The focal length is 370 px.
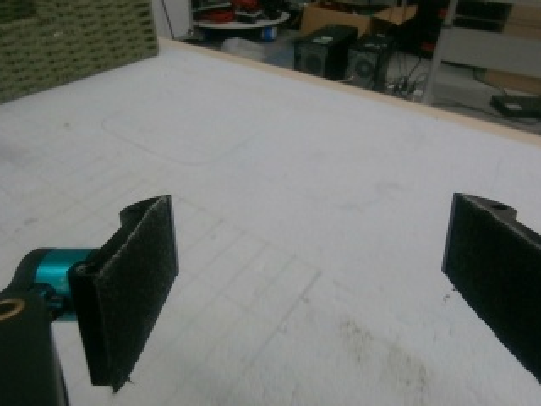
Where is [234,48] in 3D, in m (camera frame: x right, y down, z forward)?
(-0.266, -1.141, 2.701)

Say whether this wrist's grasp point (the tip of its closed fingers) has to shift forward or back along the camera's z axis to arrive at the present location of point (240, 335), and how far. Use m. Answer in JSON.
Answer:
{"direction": "forward", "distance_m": 0.078}

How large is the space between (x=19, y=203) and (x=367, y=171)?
27.1 centimetres

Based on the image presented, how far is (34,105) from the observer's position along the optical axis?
1.295 feet

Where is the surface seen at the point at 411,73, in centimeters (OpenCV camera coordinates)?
(85.3, -78.1, 220.4)

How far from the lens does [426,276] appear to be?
0.737ft

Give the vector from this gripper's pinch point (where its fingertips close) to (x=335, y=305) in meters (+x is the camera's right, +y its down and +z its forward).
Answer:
(0.027, 0.051, 0.094)

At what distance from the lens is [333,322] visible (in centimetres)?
19.8

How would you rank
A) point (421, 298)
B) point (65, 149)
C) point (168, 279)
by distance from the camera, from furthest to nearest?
point (65, 149)
point (421, 298)
point (168, 279)

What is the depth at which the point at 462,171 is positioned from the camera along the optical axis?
316 mm

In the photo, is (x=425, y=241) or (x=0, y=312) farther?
(x=425, y=241)

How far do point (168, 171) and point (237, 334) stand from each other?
6.34 inches

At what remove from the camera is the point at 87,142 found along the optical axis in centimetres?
33.7

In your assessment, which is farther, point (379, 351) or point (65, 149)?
point (65, 149)

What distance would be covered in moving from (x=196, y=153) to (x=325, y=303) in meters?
0.185

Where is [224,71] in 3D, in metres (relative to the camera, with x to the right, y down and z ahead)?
(-0.062, -0.175, 0.488)

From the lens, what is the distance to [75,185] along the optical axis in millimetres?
287

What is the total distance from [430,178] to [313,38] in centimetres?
157.5

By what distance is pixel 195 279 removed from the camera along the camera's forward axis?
218mm

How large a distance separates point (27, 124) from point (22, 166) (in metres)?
0.084

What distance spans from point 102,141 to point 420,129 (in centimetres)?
31.1

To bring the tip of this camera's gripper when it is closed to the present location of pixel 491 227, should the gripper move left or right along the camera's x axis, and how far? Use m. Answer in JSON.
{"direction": "right", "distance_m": 0.041}

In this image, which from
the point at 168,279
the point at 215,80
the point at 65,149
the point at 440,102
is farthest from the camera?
the point at 440,102

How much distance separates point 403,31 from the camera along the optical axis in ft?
8.363

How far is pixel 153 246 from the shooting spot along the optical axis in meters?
0.086

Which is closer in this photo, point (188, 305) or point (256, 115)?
point (188, 305)

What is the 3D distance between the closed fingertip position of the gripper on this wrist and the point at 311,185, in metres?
0.185
